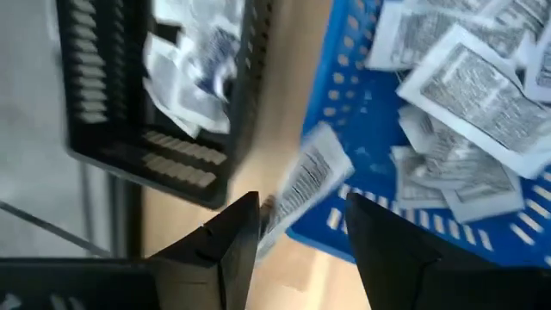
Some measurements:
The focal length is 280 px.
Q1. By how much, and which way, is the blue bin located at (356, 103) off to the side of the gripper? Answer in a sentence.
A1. The left/right gap between the gripper fingers and the blue bin measures 3.1 cm right.

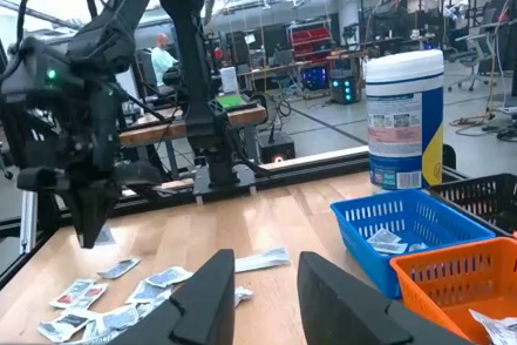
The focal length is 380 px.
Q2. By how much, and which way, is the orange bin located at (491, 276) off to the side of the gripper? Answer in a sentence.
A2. The left/right gap between the gripper fingers and the orange bin located at (491, 276) measures 23.9 cm right.

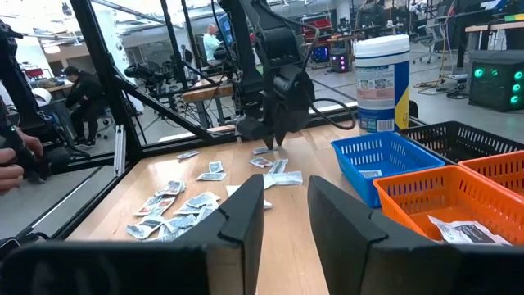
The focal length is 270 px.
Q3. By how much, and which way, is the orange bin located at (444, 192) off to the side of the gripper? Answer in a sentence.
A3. The left/right gap between the gripper fingers and the orange bin located at (444, 192) measures 23.5 cm right.

